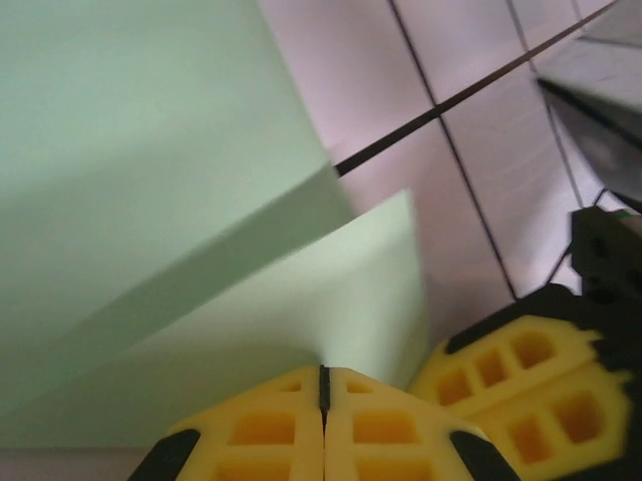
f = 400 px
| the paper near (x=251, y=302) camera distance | 3.7 inches. |
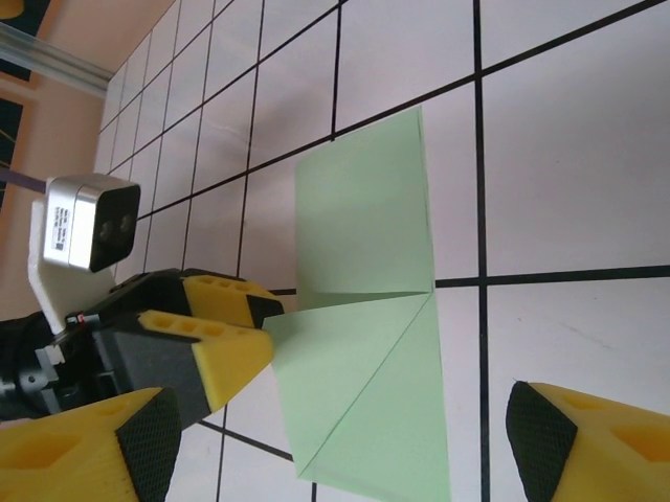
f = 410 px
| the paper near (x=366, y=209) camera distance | 9.3 inches. |
